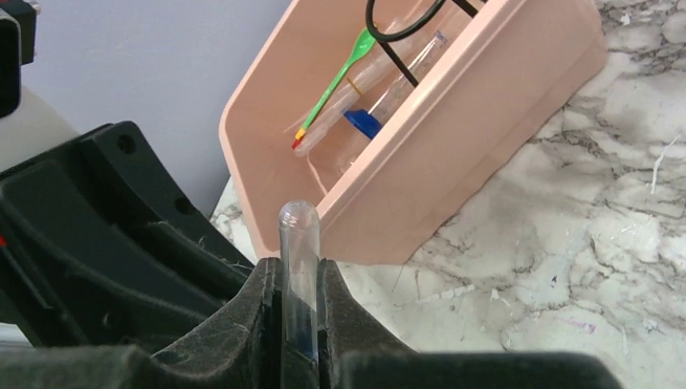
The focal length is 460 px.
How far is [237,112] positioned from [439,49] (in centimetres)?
20.7

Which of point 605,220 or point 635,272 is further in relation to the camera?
point 605,220

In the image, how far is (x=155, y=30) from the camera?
638mm

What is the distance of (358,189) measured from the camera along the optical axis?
0.296 m

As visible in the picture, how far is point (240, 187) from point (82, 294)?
0.805 feet

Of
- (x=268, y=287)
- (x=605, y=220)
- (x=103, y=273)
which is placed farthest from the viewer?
(x=605, y=220)

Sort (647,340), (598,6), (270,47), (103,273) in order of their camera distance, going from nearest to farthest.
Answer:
(103,273)
(647,340)
(598,6)
(270,47)

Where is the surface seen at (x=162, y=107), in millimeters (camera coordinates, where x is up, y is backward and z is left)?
(132, -681, 275)

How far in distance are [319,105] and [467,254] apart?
199 mm

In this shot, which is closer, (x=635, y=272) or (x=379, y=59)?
(x=635, y=272)

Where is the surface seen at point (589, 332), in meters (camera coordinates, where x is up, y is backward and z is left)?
(-0.091, -0.301, -0.161)

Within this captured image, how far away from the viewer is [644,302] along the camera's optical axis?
285mm

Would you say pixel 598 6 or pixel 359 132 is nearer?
pixel 598 6

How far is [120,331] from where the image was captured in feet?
0.512

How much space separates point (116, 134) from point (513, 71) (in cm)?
23.4

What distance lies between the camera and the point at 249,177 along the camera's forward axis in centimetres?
40.6

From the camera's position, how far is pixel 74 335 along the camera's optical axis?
0.152m

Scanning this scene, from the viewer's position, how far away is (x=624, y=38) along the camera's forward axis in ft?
1.117

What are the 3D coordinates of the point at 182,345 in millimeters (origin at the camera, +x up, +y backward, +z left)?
(-27, -78, 28)

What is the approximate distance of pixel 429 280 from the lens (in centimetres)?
40.0

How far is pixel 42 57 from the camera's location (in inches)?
22.71

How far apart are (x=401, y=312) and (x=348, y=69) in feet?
0.773

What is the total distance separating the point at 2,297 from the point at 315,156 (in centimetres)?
36.9
